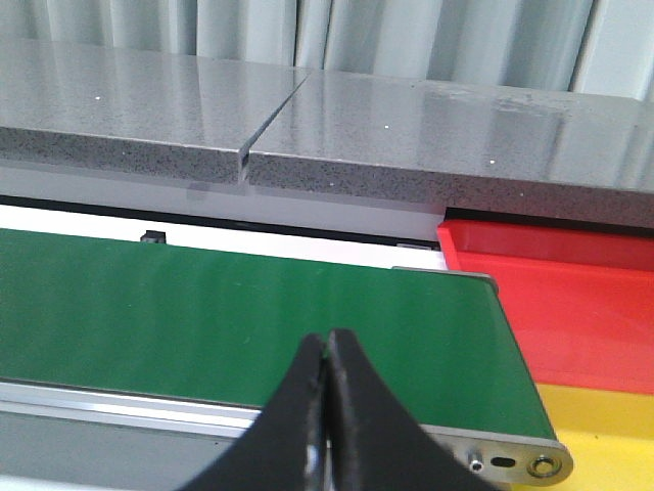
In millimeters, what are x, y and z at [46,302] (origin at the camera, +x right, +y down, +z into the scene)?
(-171, 41, 305)

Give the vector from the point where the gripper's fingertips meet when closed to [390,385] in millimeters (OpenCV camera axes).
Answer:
(31, 47, 145)

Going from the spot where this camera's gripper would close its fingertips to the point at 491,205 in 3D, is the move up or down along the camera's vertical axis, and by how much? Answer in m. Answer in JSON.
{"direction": "up", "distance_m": 0.062}

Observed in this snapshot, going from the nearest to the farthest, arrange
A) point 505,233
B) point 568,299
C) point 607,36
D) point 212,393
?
point 212,393, point 568,299, point 505,233, point 607,36

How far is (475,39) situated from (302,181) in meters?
0.646

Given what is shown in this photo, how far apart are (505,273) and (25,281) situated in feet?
1.368

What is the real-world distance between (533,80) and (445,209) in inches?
25.24

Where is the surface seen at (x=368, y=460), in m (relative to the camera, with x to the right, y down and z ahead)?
(0.005, 0.030, 0.066)

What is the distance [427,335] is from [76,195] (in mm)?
451

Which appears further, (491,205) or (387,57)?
(387,57)

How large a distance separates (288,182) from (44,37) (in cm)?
84.9

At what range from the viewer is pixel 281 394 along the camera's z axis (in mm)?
86

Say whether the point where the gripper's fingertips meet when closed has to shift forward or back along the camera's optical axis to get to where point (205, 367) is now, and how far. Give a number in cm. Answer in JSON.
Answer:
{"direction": "forward", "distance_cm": 14.8}

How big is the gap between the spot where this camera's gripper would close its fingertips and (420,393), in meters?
0.156

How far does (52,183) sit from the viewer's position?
56.6cm

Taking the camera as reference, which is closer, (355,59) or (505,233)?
(505,233)

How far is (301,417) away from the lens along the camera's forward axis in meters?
0.078

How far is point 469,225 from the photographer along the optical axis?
0.525m

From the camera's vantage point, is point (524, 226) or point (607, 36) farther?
point (607, 36)

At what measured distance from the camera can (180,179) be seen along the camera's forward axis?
1.745 ft

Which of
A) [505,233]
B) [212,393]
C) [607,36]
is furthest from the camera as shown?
[607,36]

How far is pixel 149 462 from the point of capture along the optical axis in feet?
0.857

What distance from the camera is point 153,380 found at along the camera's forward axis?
0.255 meters

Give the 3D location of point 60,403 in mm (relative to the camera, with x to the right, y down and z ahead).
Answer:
(-132, 83, 248)

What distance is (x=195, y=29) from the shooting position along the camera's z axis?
3.341 ft

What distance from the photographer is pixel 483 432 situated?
0.238 meters

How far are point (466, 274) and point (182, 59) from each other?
798mm
